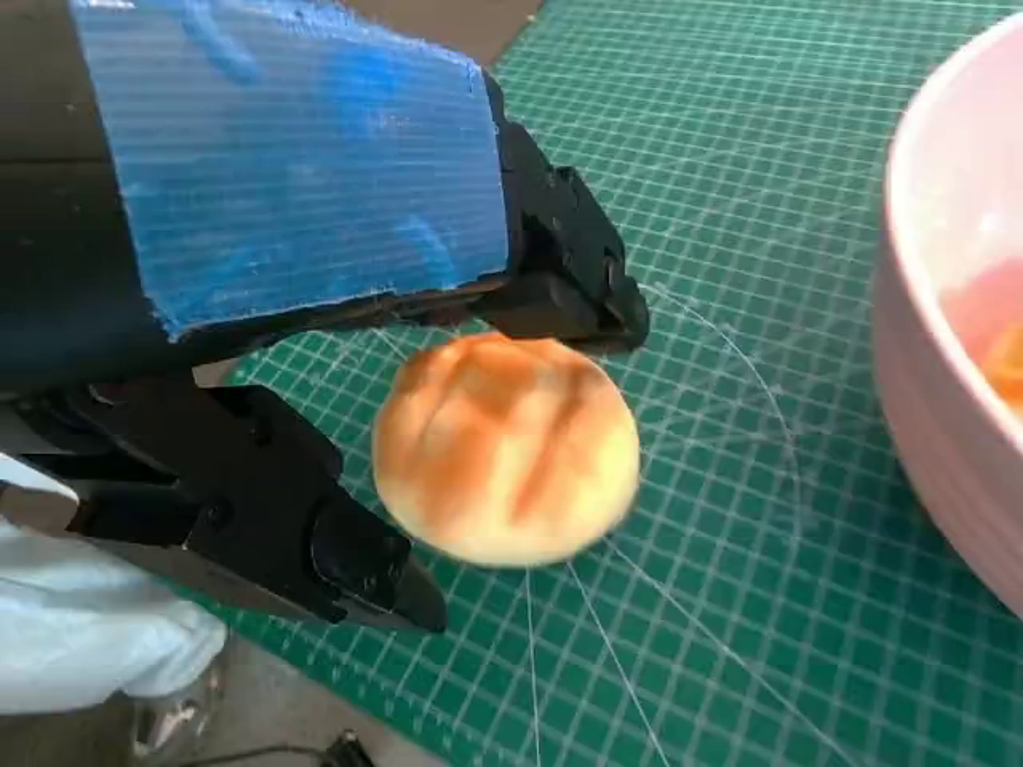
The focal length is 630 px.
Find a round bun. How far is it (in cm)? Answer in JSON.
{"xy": [505, 440], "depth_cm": 16.3}
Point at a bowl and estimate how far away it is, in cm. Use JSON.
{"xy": [953, 182], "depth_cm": 16.7}
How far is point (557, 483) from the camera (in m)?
0.16
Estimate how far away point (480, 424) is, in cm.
16.5
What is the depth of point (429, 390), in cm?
17.2
